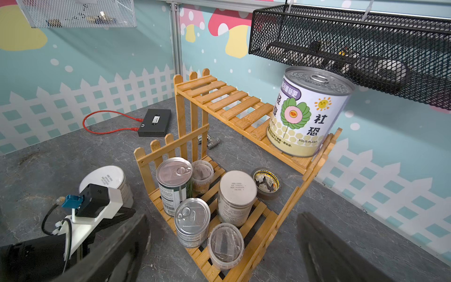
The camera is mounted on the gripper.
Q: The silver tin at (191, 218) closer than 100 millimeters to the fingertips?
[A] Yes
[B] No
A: [B] No
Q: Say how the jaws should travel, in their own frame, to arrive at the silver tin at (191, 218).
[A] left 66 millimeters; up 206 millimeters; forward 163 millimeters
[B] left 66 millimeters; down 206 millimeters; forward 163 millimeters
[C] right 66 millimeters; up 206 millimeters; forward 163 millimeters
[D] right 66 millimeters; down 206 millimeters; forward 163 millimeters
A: [B] left 66 millimeters; down 206 millimeters; forward 163 millimeters
